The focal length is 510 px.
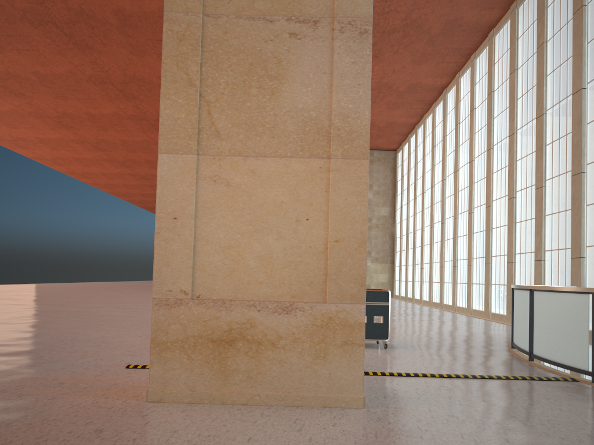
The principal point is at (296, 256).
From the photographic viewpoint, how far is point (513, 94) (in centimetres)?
2812

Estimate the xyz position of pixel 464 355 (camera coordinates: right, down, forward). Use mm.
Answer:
(4133, 2448, 12634)

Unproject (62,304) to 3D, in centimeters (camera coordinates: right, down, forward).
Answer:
(-1235, 255, 2701)

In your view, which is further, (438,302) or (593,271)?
(438,302)

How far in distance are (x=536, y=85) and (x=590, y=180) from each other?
23.2ft

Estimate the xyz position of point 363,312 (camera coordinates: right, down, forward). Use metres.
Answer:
(0.95, 0.80, 7.25)

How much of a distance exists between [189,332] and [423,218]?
4264 centimetres

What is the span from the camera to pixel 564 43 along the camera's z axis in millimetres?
23073

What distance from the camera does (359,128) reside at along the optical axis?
7360mm

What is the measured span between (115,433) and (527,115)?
1051 inches

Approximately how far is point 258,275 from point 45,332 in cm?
1012

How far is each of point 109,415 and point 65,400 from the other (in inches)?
43.5

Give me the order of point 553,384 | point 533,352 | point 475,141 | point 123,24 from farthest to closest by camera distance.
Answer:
point 475,141 > point 123,24 > point 533,352 > point 553,384

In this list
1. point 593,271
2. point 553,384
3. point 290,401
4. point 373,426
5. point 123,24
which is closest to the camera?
point 373,426

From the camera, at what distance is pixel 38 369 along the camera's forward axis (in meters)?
9.24

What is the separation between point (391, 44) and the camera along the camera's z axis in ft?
111

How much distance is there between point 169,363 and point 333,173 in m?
3.56

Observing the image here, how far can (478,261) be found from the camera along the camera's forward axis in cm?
3308

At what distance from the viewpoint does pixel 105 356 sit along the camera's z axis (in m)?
11.0

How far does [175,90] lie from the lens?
24.2 ft

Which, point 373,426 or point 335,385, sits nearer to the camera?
point 373,426

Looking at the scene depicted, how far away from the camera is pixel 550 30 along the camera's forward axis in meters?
24.4
